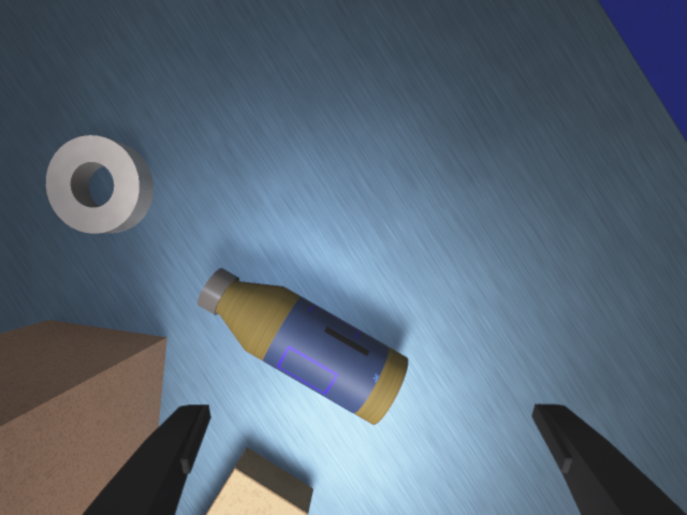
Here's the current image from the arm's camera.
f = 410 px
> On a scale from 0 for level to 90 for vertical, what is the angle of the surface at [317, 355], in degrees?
9
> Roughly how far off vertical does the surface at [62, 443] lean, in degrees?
0
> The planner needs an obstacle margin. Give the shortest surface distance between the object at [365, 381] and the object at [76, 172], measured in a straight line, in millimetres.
76
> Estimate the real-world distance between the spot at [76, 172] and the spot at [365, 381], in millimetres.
247
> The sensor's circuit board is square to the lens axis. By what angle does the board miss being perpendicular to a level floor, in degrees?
85
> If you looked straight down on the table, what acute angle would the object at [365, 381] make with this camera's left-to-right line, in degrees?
30
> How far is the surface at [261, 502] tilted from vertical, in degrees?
90
